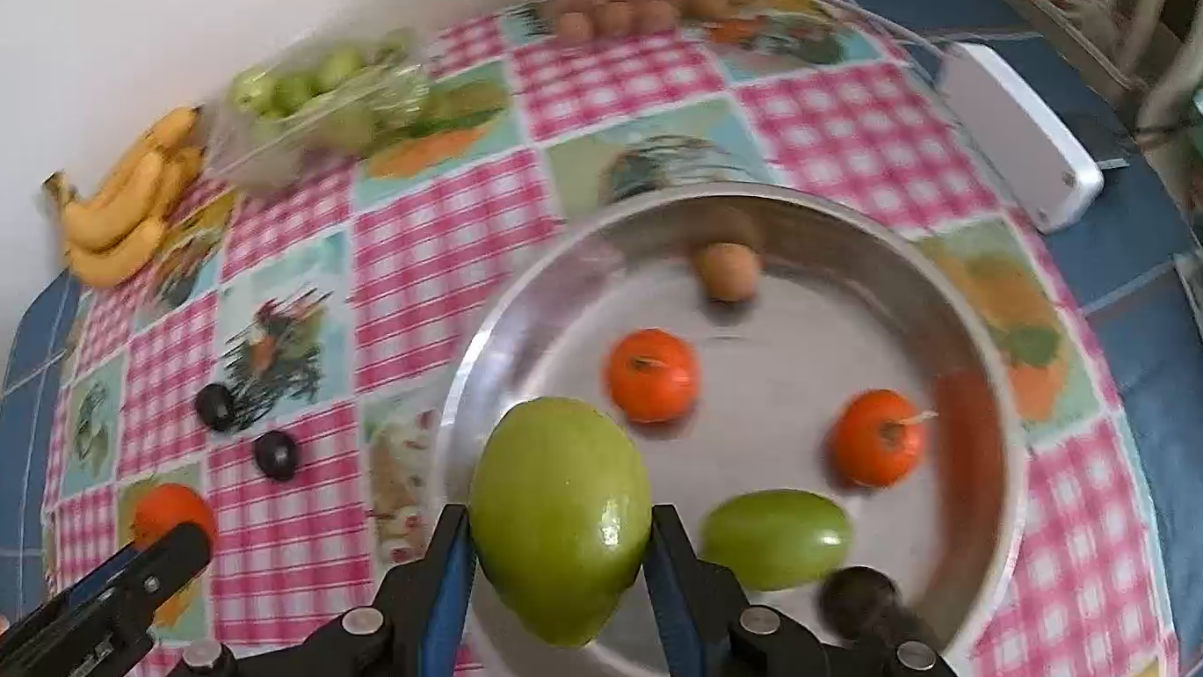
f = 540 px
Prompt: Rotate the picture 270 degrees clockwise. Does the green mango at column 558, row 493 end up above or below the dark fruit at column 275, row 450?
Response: Above

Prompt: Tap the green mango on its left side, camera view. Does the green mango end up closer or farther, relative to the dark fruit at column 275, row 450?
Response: Farther

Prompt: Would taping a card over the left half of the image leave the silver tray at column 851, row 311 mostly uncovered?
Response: Yes

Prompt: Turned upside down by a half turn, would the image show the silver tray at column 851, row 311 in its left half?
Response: Yes

